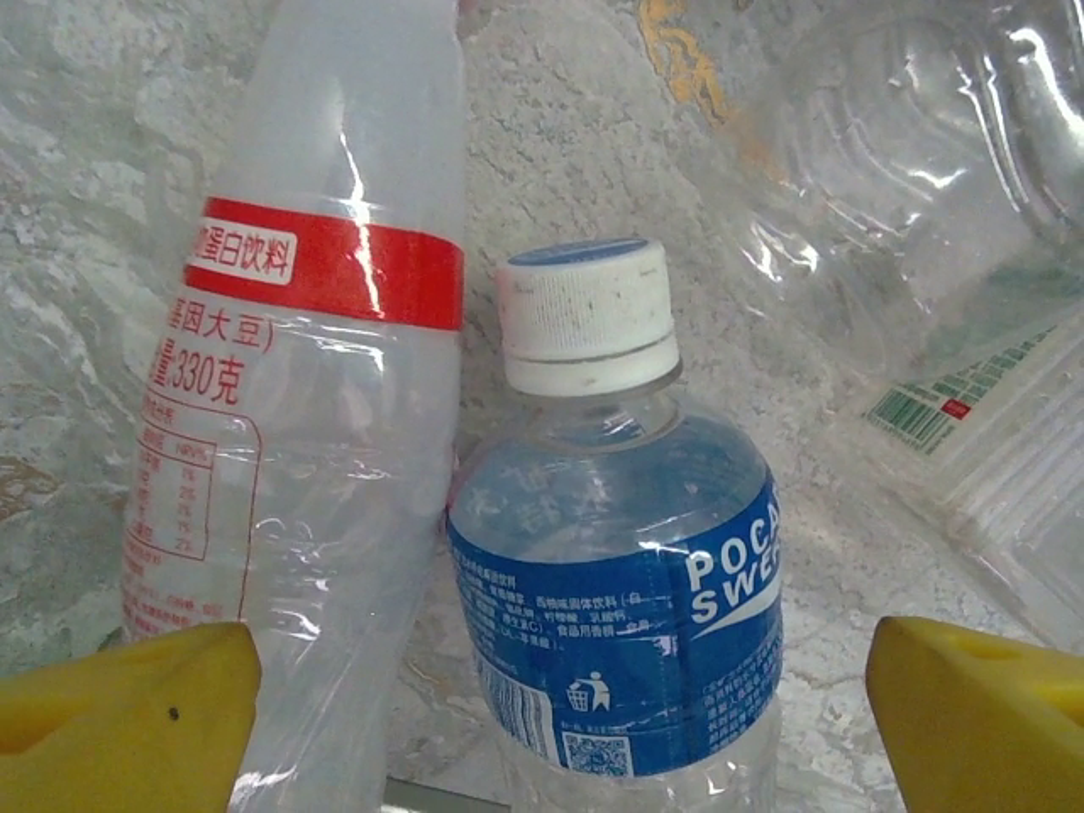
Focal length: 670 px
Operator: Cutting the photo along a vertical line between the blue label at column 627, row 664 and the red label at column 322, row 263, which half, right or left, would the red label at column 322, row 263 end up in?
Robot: left
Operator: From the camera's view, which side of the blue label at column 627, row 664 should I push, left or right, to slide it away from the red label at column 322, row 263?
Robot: left
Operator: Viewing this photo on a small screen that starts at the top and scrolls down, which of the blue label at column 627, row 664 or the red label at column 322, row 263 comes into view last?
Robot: the blue label
